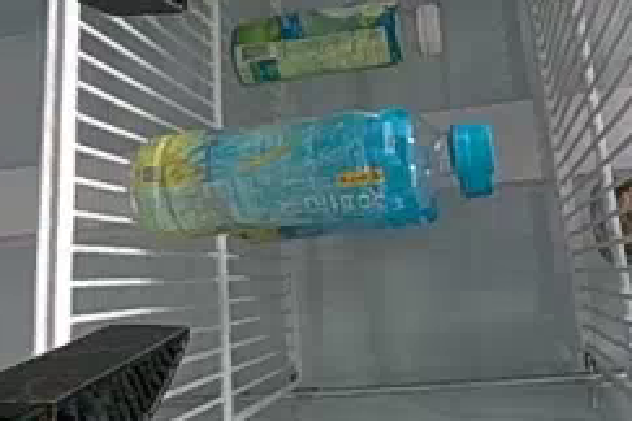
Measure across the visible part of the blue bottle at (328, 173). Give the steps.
True size ≈ 20.0 cm
Edges: (134, 194), (491, 157)
Size in pixels = √((491 − 134)² + (194 − 157)²) = 359 px
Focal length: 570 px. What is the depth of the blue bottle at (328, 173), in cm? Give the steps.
Distance = focal length × true size ÷ size in pixels = 570 × 20.0 ÷ 359 = 31.8 cm
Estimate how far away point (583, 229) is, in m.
0.537
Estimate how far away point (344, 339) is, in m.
0.575
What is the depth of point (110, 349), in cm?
14.3
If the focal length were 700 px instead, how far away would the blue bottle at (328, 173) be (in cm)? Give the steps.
Distance = focal length × true size ÷ size in pixels = 700 × 20.0 ÷ 359 = 39.0 cm
